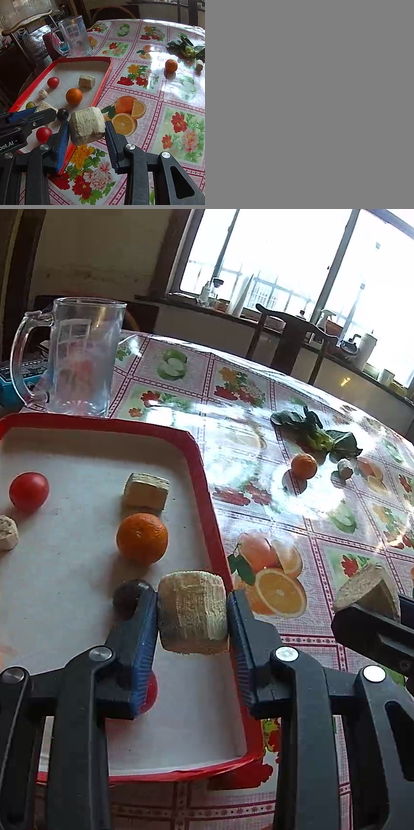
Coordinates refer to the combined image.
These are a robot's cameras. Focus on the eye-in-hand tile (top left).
how wide the held chunks at 87,126 is? No need to be exact.
A grasp on the held chunks at 87,126 requires a jaw opening of about 3 centimeters.
